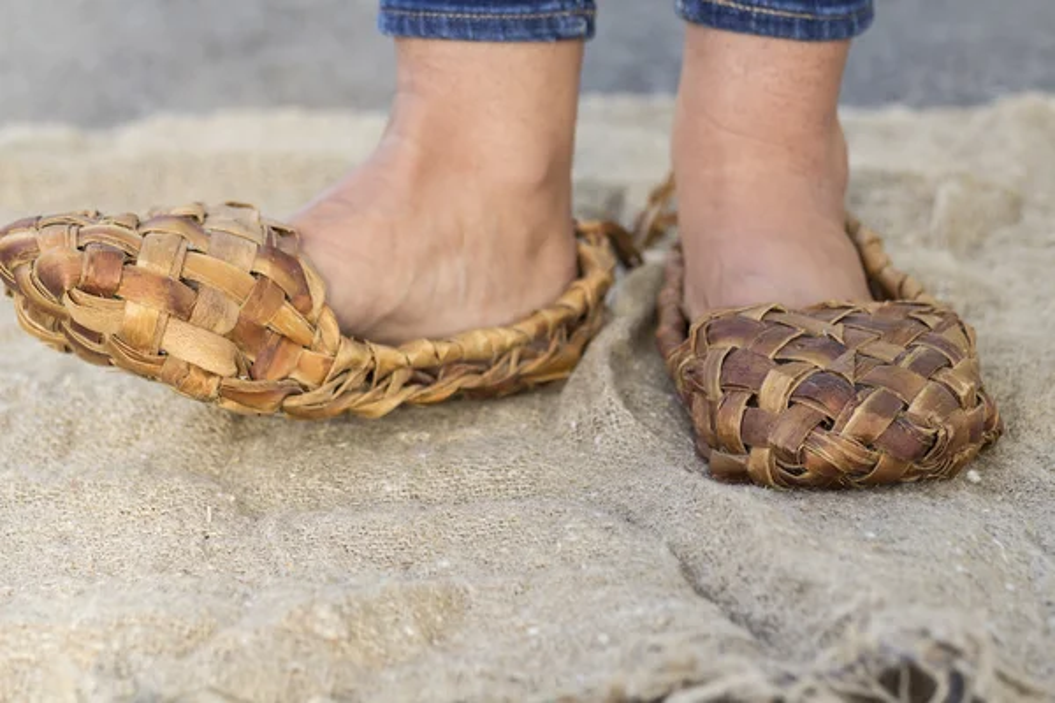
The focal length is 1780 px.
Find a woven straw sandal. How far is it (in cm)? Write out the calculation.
Position in the image: (827, 378)
Opposite edges: (658, 340), (999, 420)
Apparent size = sqrt((999 - 658)^2 + (420 - 340)^2) = 350 px
Physical size: about 13.0 cm
Distance from the camera = focal length * physical size / apparent size = 1780 * 13.0 / 350 = 66.1 cm
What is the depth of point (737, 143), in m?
0.770
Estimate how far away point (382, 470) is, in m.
0.713
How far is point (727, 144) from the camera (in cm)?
77.2
